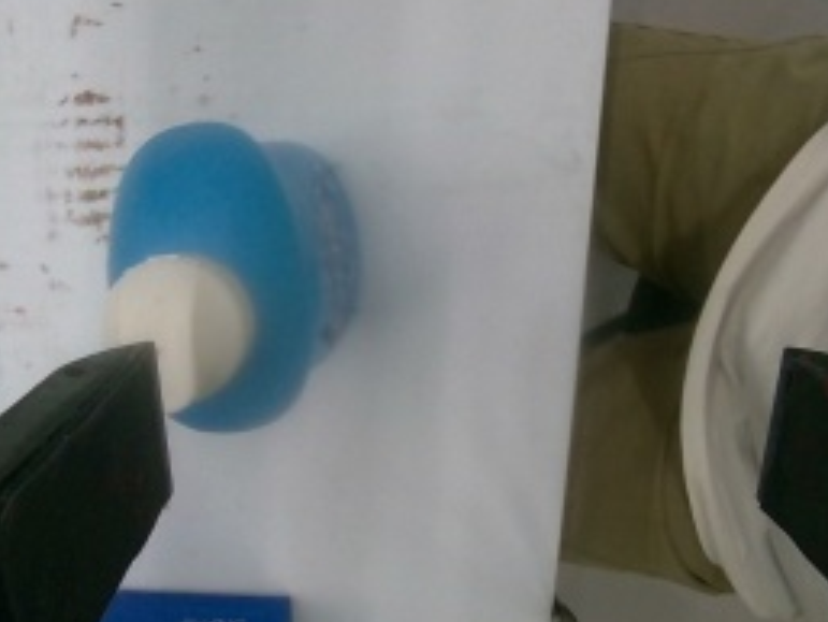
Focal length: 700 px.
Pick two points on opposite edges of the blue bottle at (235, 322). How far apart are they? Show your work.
Real size ≈ 7.8 cm
Edge pixels: (235, 127), (235, 430)
Size in pixels = 430 - 127 = 303 px
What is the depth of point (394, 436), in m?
0.360
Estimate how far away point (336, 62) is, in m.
0.320
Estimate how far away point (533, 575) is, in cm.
36.5
